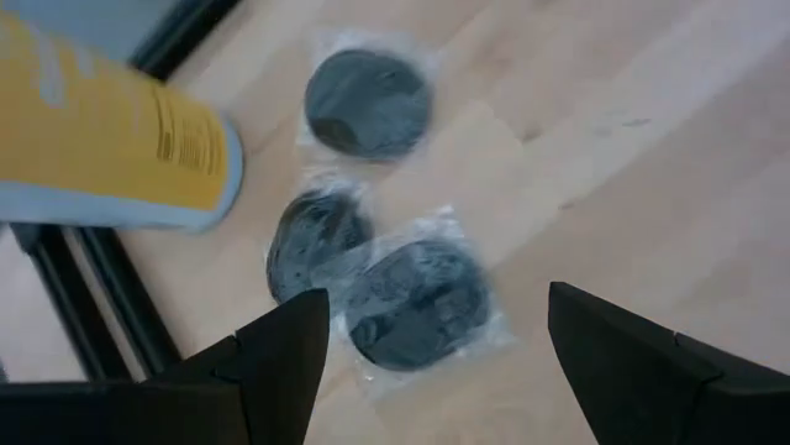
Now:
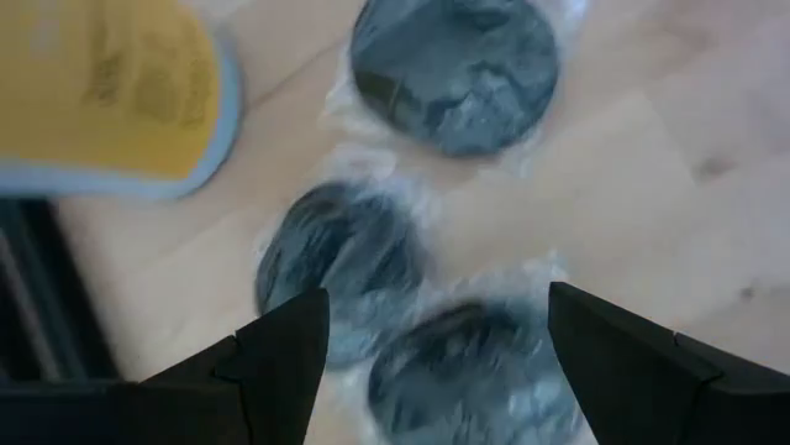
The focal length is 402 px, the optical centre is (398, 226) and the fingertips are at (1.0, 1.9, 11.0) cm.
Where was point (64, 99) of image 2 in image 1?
[145, 159]
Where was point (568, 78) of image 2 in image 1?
[438, 99]
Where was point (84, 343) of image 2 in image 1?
[156, 337]
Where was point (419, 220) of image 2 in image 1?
[363, 202]
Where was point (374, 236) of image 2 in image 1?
[336, 217]
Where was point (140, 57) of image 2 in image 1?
[180, 133]
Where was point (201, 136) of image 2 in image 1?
[220, 179]
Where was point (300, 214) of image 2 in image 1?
[287, 216]
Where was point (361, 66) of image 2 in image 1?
[314, 118]
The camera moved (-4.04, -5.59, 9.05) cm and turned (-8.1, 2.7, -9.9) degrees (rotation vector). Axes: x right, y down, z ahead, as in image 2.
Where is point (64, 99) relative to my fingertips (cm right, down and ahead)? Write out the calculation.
In image 1: (145, 159)
Lens distortion: small
Corrected for the turn = (145, 159) rotated by (8.1, -2.7, 9.9) degrees = (128, 48)
Parallax in x = 128 − 64 = 64 px
Pixels from centre = 128 − 398 = -270 px
Depth = (focal length × move right − pixels from centre × move ahead) / parallax = (402 × (-4.04) − (-270) × 9.05) / 64 = (-1624.08 − (-2443.5)) / 64 = 819.42 / 64 = 12.8 cm
Right of the camera ≈ -10.8 cm
Down from the camera ≈ -4.1 cm
From the fingertips = (right, down, depth) − fingertips = (-10.8, -4.1, 12.8) − (1.0, 1.9, 11.0) = (-11.8, -6.0, 1.8) cm
Between the fingers? no
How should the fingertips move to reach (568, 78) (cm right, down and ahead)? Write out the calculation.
In image 1: (438, 99)
Lens distortion: small
Corrected for the turn = (438, 99) rotated by (8.1, -2.7, 9.9) degrees = (448, 42)
Parallax in x = 448 − 568 = -120 px
Pixels from centre = 448 − 398 = 50 px
Depth = (focal length × move right − pixels from centre × move ahead) / parallax = (402 × (-4.04) − 50 × 9.05) / (-120) = (-1624.08 − 452.5) / (-120) = -2076.58 / (-120) = 17.3 cm
Right of the camera = (x − centre x) × depth / focal length = (568 − 398) × 17.3 / 402 = 7.3 cm
Down from the camera = (y − centre y) × depth / focal length = (78 − 226) × 17.3 / 402 = -6.4 cm
From the fingertips = (right, down, depth) − fingertips = (7.3, -6.4, 17.3) − (1.0, 1.9, 11.0) = (6.3, -8.3, 6.3) cm
Between the fingers? no
